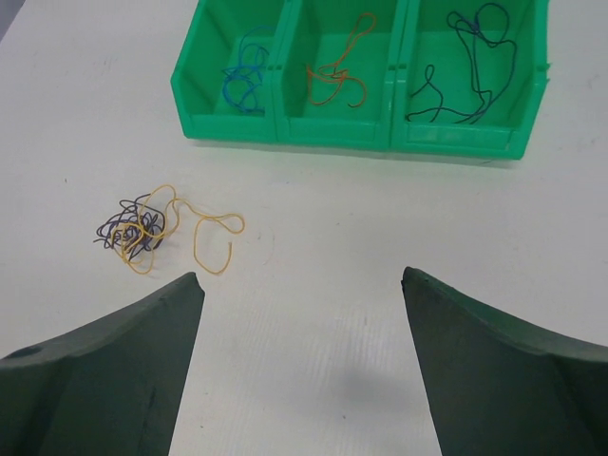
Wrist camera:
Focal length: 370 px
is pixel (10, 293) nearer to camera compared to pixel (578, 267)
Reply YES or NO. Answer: NO
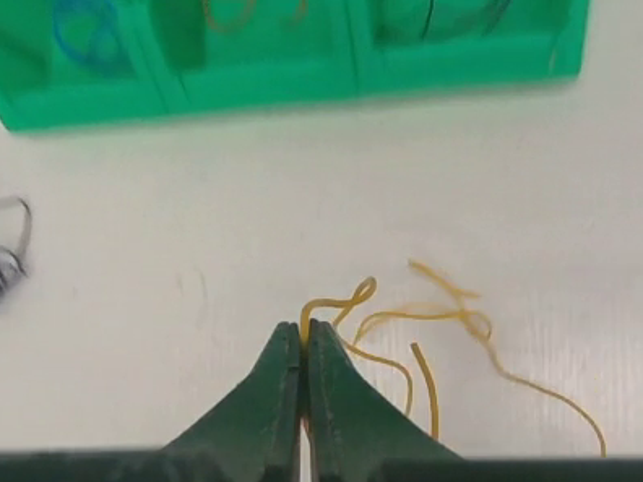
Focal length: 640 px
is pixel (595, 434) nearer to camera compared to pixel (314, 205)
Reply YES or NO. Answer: YES
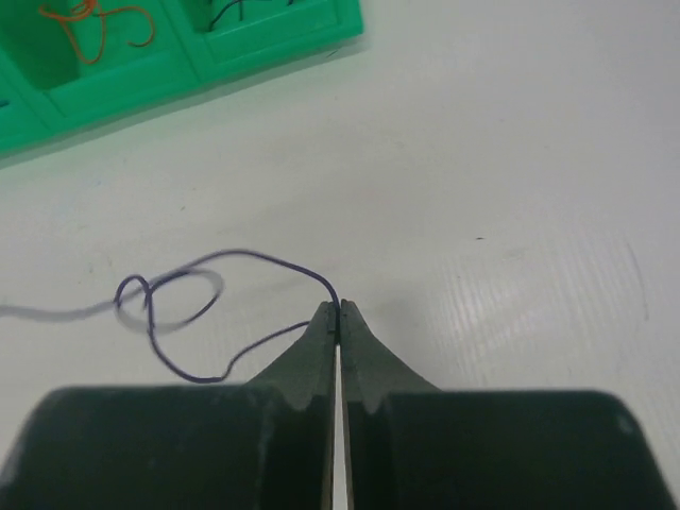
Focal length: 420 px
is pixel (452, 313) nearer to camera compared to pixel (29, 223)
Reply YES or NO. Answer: YES
